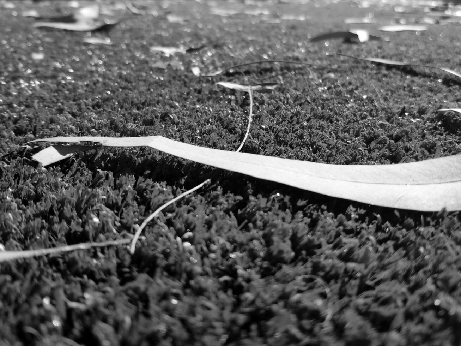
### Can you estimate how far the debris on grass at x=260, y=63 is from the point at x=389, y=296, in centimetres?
22.4 cm.

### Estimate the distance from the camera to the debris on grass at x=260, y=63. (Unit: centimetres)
41.3 cm.

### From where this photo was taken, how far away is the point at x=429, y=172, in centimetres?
26.5 cm.

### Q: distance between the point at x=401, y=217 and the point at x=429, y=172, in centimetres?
2.7 cm.

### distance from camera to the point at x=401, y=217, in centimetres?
25.1 cm.

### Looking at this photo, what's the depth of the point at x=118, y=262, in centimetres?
23.2 cm.

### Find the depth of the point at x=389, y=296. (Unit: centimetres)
22.4 cm.

